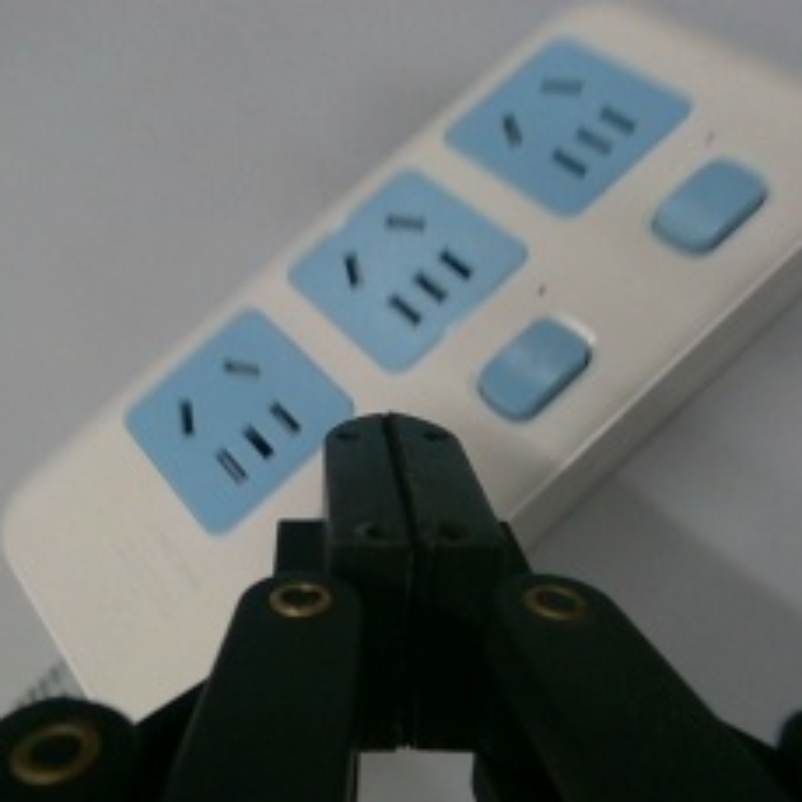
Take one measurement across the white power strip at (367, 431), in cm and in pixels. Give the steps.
True size ≈ 16.3 cm
Edge pixels: (84, 684), (772, 72)
Apparent size = √((772 - 84)² + (684 - 72)²) = 921 px
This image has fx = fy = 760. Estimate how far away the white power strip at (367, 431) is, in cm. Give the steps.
Depth = focal length · true size / apparent size = 760 · 16.3 / 921 = 13.5 cm
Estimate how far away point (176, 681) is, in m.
0.120
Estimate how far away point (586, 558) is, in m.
0.140
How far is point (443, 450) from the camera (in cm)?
9.2
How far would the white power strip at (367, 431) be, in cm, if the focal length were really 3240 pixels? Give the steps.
Depth = focal length · true size / apparent size = 3240 · 16.3 / 921 = 57.3 cm
